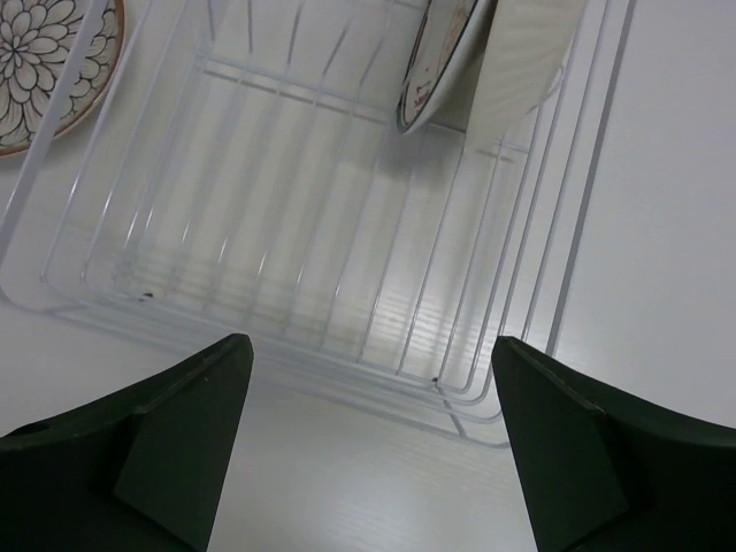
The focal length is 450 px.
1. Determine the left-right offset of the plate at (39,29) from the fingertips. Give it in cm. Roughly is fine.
Left: 27 centimetres.
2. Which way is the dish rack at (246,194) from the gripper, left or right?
Left.
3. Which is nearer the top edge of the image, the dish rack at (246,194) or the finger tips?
The dish rack at (246,194).
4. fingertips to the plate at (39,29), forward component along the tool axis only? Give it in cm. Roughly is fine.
32 centimetres.
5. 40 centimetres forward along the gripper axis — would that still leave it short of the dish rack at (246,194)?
Nope.
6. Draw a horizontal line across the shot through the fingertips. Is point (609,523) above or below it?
Below.
